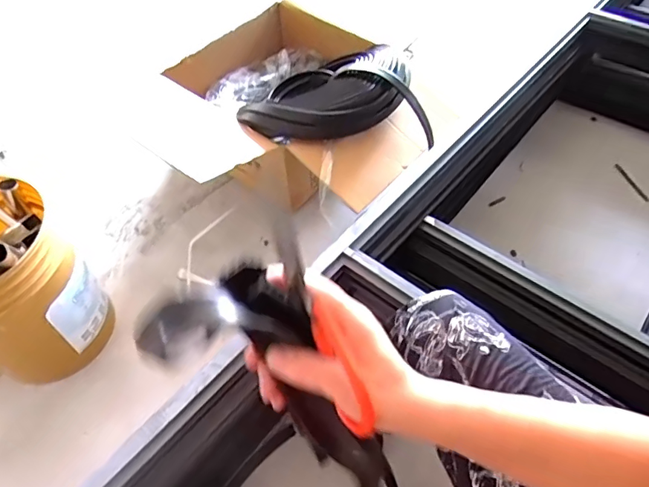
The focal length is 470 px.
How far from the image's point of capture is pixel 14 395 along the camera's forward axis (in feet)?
3.517

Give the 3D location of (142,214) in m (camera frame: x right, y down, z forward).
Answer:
(-0.524, -0.084, 1.357)

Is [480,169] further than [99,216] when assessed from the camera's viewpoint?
No

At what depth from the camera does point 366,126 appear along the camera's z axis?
1.150 m

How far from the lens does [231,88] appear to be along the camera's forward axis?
58.22 inches

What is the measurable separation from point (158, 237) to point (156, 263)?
7.6 centimetres

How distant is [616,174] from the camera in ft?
4.396

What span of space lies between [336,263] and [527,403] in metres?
0.449

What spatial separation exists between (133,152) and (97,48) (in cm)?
44.9

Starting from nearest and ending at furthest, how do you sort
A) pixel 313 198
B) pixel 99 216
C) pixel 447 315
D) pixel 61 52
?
pixel 447 315 < pixel 313 198 < pixel 99 216 < pixel 61 52

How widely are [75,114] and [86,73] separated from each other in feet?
0.547

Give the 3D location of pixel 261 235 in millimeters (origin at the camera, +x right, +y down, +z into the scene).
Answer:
(-173, -21, 1304)

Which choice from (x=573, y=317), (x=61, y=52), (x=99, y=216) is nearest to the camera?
(x=573, y=317)

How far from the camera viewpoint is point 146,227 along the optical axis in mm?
1354

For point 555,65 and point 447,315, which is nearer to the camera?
point 447,315

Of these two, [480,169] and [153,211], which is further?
[153,211]

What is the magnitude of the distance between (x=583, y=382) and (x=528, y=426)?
0.622m

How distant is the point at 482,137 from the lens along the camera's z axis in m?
0.968

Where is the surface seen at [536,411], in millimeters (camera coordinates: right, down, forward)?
(157, 124, 349)

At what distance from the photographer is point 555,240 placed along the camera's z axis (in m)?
1.155

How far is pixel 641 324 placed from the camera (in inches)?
43.25

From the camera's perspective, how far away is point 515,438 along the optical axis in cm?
33.4

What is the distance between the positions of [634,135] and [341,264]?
3.782 feet
